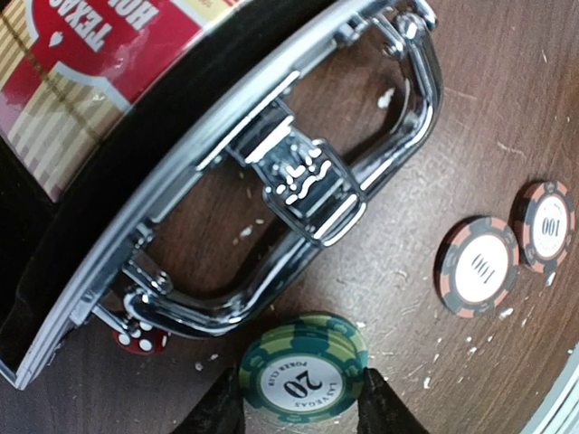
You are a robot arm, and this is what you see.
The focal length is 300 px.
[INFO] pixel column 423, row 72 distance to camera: 71 millimetres
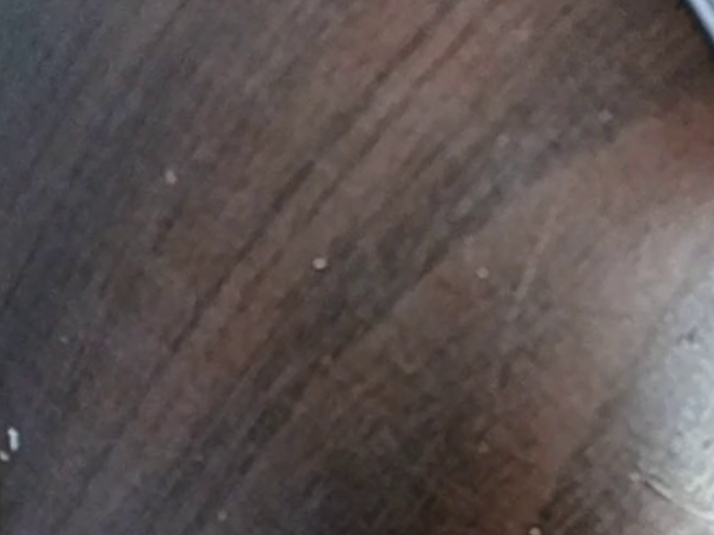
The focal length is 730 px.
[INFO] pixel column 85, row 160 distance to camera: 82 millimetres
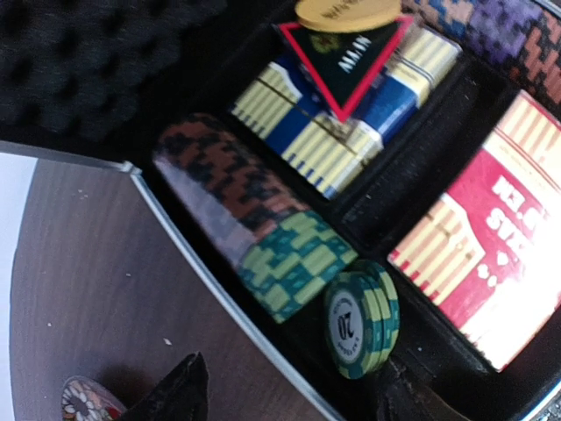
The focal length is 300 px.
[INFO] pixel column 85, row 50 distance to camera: 86 millimetres
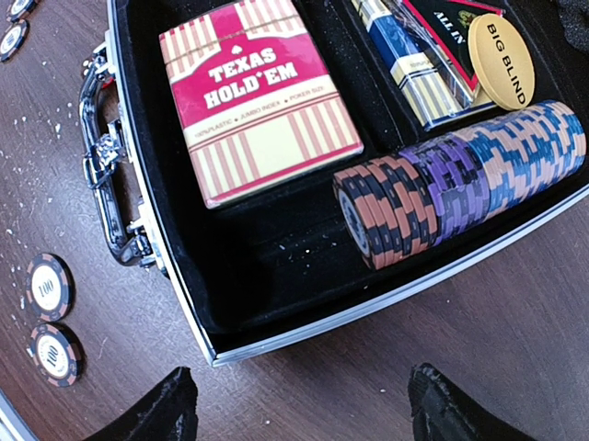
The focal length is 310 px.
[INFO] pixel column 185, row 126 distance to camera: 118 millimetres
